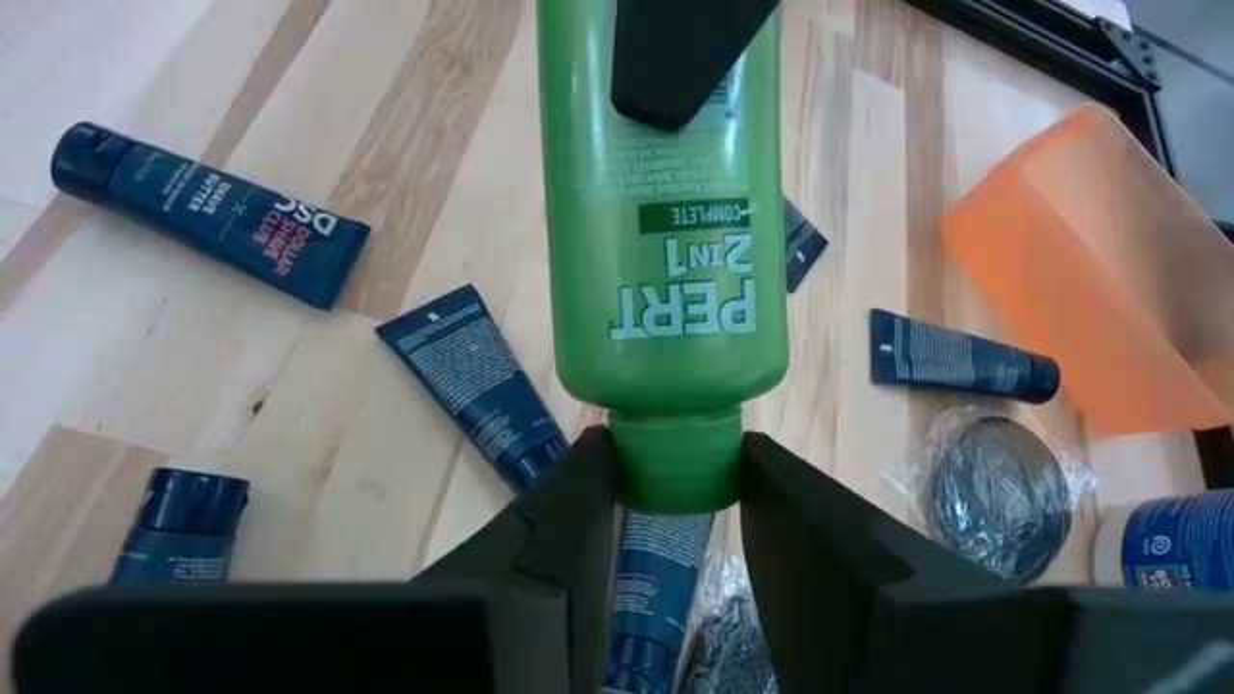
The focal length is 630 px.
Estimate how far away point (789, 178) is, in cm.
38.0
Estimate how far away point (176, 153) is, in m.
0.265
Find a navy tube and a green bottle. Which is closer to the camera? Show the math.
Navy tube: at (290, 241), depth ≈ 25.4 cm
Green bottle: at (666, 213), depth ≈ 9.0 cm
Comparison: 9.0 < 25.4
Closer: green bottle
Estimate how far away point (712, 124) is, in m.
0.090
